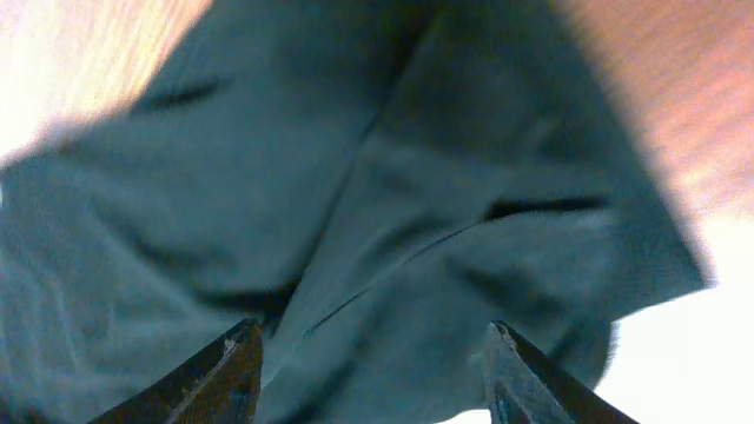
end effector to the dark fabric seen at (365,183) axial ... 10.5cm
